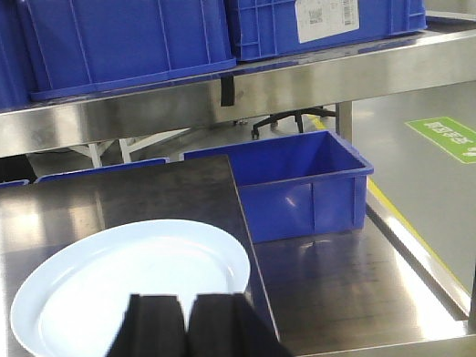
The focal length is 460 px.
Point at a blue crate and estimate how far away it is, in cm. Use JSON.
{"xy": [300, 182], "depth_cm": 110.5}
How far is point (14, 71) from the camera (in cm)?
70.1
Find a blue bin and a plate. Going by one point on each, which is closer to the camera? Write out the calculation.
Blue bin: at (89, 45), depth: about 74.1 cm
Plate: at (67, 310), depth: about 36.5 cm
Comparison: 36.5 < 74.1
Closer to the camera: plate
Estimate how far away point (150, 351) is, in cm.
9.2
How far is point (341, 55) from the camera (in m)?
0.613
